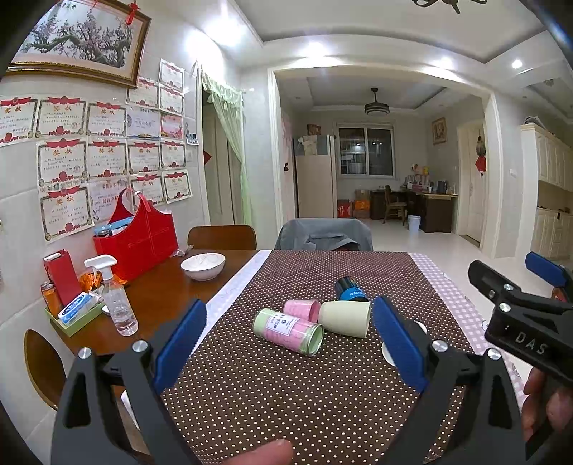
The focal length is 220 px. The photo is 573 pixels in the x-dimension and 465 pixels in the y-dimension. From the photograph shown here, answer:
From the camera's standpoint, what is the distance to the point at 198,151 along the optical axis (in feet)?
5.02

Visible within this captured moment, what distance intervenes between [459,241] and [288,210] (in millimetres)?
2955

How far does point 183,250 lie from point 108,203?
1.523 ft

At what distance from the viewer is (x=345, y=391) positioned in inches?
11.84

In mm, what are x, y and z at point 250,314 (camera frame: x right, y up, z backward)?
(-97, -192, -544)

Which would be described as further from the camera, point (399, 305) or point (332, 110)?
point (332, 110)

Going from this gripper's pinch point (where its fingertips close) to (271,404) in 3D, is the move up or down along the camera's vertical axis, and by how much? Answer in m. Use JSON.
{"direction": "down", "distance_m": 0.230}

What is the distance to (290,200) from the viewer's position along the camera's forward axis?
3362 millimetres

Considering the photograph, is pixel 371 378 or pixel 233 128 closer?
pixel 371 378

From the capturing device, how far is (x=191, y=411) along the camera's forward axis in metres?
0.25

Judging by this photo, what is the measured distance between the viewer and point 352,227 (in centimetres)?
114.6

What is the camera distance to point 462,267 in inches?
82.75

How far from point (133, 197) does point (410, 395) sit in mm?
1308

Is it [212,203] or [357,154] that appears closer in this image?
[212,203]

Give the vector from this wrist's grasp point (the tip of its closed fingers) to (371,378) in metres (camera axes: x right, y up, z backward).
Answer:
(0.150, -0.213, -0.187)

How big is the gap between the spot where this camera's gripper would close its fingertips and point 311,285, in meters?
0.56

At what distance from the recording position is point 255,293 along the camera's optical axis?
644 mm

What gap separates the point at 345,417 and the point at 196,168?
1.71 m

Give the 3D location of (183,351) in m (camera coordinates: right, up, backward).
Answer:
(-0.048, -0.051, -0.084)

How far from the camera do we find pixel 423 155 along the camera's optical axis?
4292mm

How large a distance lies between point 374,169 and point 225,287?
4.99 metres

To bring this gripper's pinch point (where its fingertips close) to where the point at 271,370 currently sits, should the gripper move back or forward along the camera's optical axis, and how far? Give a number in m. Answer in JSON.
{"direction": "forward", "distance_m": 0.228}

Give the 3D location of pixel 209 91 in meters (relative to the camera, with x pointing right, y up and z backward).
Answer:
(-0.683, 1.291, -1.516)

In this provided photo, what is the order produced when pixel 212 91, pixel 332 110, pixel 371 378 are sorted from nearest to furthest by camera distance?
pixel 371 378
pixel 212 91
pixel 332 110

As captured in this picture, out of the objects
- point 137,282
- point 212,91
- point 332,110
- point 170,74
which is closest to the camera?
point 137,282

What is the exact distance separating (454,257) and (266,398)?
3.12 m

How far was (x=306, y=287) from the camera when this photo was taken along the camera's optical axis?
66.4 cm
